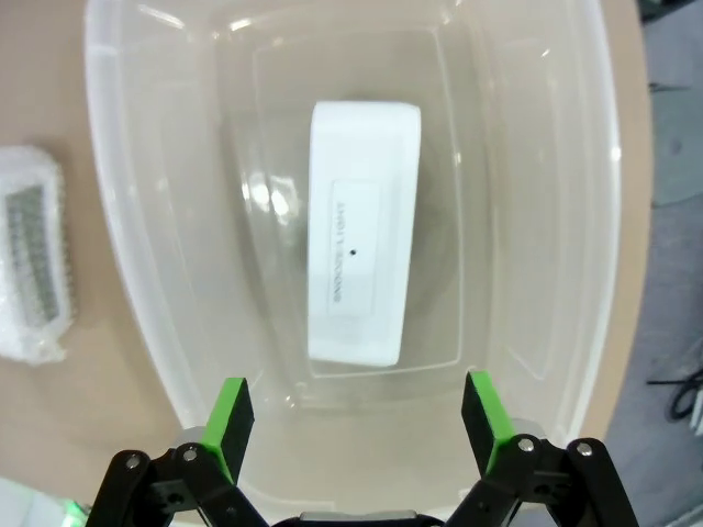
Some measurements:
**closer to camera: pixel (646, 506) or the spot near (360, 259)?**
The spot near (360, 259) is nearer.

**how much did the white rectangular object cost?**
i can't tell its price from a photo.

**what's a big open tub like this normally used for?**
holding or storing things

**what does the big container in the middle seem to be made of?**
clear plastic

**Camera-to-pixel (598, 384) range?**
It's 0.294m away.

